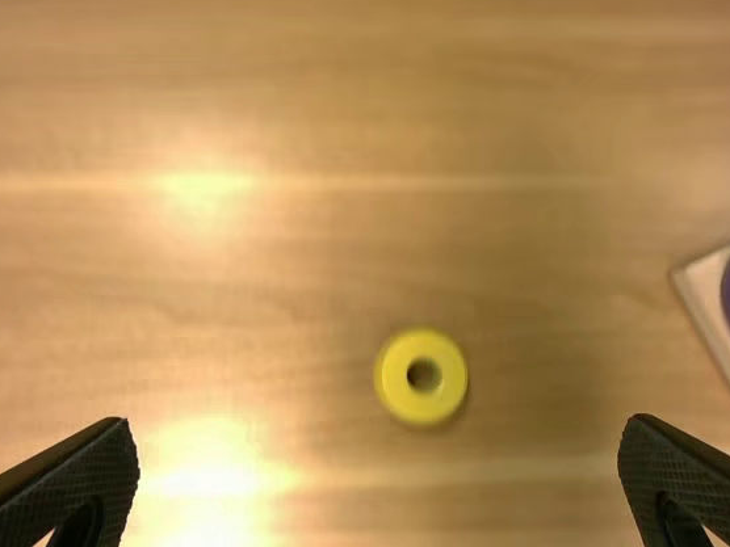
The extra depth of the spot at <45, 343> over the spot at <103, 538> is eight inches.
The distance separating the spot at <103, 538> and the spot at <541, 444> is roughly ten inches.
From the lens, the spot at <121, 0> is about thirteen inches away.
The camera is separated from the spot at <541, 444> by eleven inches.
The depth of the spot at <386, 525> is ten inches.
The estimated depth of the spot at <113, 332> from the camera is eleven inches.
The spot at <36, 210> sits eleven inches from the camera.
